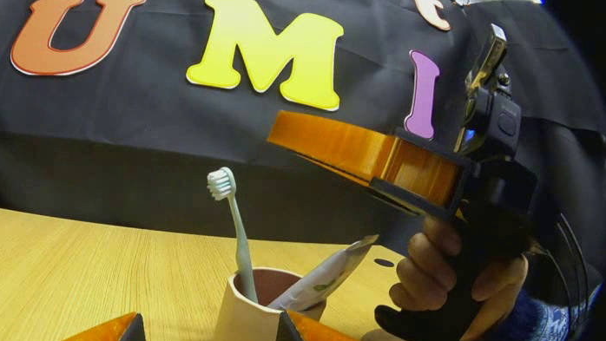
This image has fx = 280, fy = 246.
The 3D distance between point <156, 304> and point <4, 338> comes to 17.0 cm.
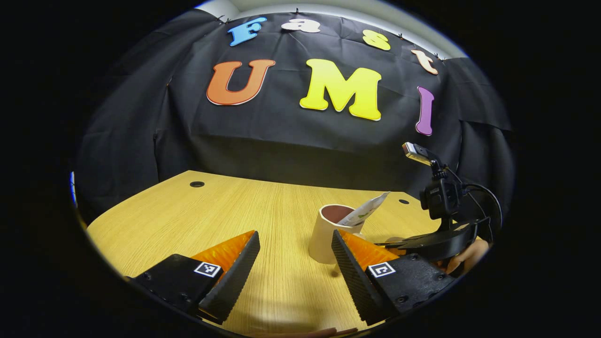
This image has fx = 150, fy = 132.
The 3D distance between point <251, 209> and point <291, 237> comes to 13.7 cm.
